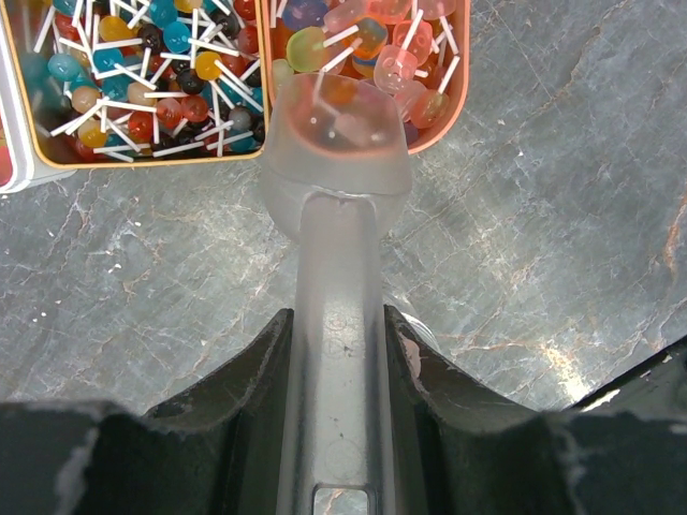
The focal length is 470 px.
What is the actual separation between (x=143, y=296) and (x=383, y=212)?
8.10 inches

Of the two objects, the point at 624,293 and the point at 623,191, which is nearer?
the point at 623,191

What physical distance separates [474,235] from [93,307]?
25.5cm

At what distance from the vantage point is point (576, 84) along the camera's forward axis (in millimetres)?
285

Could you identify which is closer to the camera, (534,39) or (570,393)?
(534,39)

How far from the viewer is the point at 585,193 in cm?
30.6

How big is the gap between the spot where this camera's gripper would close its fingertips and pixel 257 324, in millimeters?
177

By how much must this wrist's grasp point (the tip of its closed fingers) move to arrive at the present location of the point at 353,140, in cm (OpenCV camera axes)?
(0.6, -6.3, 2.7)

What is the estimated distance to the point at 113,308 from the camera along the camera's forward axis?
0.993 ft

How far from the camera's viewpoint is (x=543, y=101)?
0.286 metres

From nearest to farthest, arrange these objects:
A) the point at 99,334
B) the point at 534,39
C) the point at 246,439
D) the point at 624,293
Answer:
the point at 246,439 → the point at 534,39 → the point at 99,334 → the point at 624,293

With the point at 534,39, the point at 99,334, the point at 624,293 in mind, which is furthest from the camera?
the point at 624,293

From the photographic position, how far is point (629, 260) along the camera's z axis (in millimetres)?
323

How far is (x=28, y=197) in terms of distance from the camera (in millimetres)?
278

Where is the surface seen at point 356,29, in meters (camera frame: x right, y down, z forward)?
(0.007, -0.114, 0.231)

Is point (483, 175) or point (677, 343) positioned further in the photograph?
point (677, 343)

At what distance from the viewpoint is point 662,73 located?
0.941ft

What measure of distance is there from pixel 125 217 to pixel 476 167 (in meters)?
0.222

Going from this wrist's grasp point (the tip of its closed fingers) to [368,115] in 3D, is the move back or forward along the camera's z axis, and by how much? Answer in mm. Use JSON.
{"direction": "forward", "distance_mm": 40}

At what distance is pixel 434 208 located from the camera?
11.83 inches

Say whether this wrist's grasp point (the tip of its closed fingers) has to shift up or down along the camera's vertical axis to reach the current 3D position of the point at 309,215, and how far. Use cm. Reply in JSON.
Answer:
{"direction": "up", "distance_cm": 3.3}

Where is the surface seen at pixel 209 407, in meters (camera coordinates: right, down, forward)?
(-0.021, 0.024, 0.073)

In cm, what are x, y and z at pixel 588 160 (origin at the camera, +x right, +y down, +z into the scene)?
(15.9, -6.3, 29.9)

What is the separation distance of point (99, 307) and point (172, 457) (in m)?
0.295

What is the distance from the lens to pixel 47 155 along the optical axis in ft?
0.753

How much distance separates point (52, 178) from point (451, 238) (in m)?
0.243

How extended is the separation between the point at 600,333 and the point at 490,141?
0.168m
